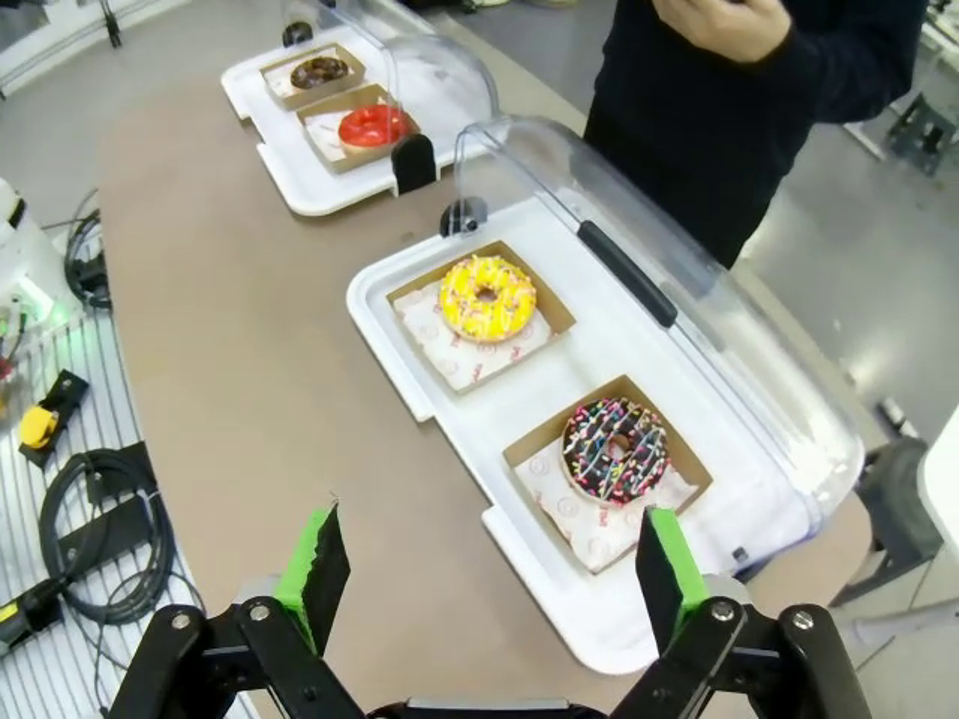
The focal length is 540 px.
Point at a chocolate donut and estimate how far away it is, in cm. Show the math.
Location: (615, 441)
Edges: (611, 398), (619, 505)
Size in the image = sqrt((619 - 611)^2 + (505 - 398)^2) = 107 px
Real size: about 9.4 cm
Depth = focal length * real size / size in the image = 540 * 9.4 / 107 = 47.4 cm
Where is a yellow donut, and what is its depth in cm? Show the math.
Location: (487, 298)
Edges: (439, 299), (535, 299)
Size in the image = 535 - 439 = 96 px
Real size: about 9.4 cm
Depth = focal length * real size / size in the image = 540 * 9.4 / 96 = 52.9 cm
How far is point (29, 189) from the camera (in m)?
1.69
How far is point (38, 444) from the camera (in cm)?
57.4
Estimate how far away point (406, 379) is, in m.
0.49
